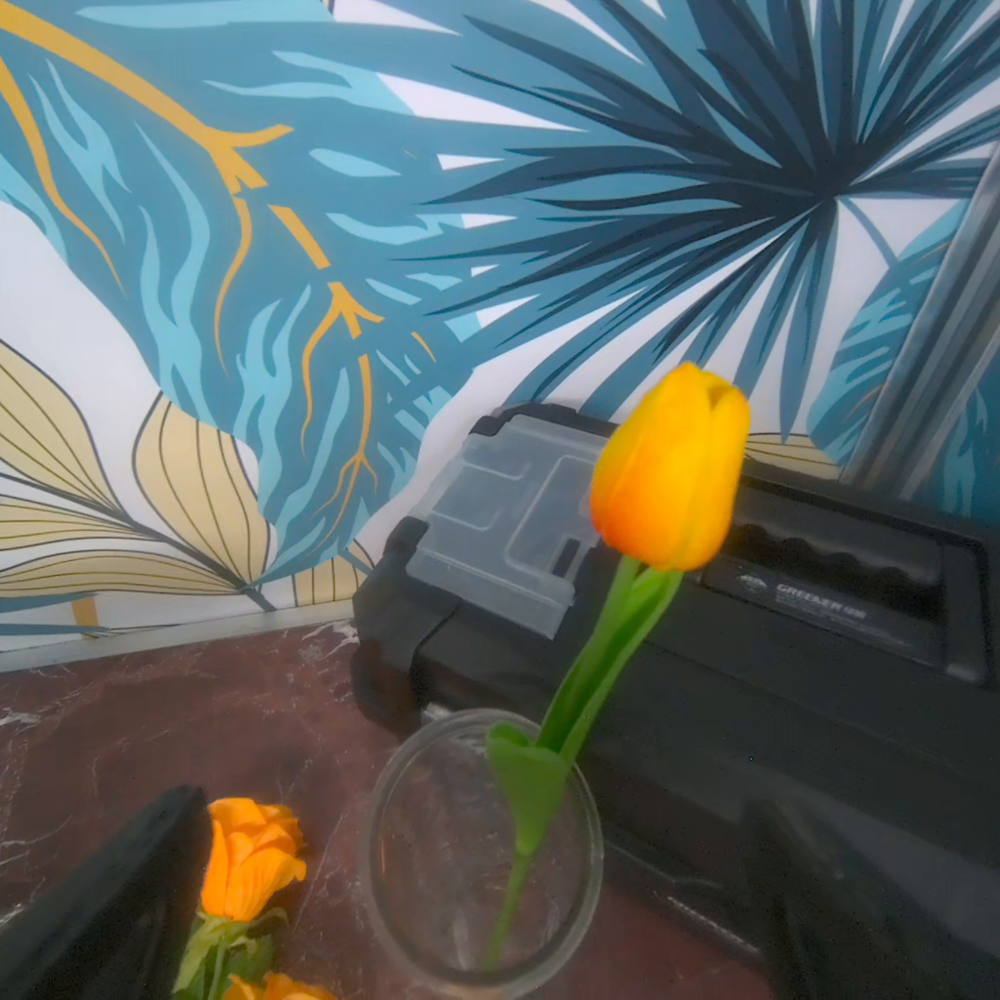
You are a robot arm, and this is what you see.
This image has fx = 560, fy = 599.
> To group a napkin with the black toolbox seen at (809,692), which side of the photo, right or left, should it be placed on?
right
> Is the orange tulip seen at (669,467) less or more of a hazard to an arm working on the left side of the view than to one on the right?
less
